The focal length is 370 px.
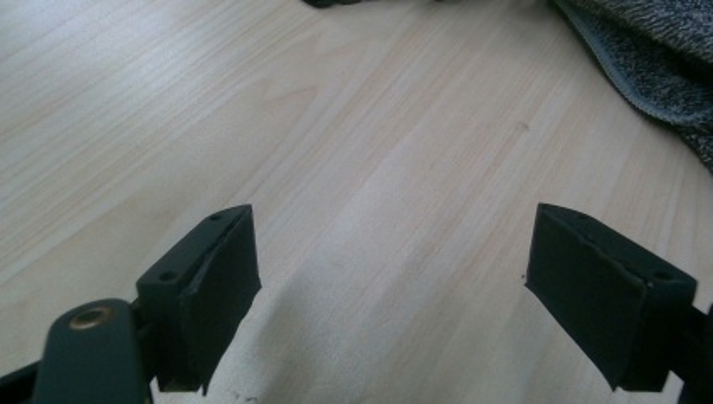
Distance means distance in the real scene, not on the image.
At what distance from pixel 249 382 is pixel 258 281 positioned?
3.8 cm

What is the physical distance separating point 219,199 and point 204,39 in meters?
0.094

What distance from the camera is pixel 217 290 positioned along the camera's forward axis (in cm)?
7.4

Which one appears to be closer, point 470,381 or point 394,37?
point 470,381

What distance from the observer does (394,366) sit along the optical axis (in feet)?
0.377

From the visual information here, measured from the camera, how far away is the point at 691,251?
5.29 inches

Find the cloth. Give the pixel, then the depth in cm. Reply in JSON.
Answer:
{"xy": [648, 58], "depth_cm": 15.7}

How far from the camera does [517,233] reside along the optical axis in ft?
0.448

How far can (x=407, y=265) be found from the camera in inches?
5.13

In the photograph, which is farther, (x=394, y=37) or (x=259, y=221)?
(x=394, y=37)

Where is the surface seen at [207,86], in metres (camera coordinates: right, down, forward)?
(-0.069, -0.053, 0.168)

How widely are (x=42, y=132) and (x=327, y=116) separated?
0.121 m

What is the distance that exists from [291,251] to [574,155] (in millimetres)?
123

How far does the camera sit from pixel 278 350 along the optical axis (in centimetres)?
11.6

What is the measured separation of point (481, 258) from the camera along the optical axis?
0.433ft

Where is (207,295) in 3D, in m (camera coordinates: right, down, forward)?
(-0.029, 0.018, 0.070)

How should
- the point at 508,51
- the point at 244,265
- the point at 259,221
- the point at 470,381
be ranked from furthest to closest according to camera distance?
1. the point at 508,51
2. the point at 259,221
3. the point at 470,381
4. the point at 244,265

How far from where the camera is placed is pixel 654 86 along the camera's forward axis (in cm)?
15.5
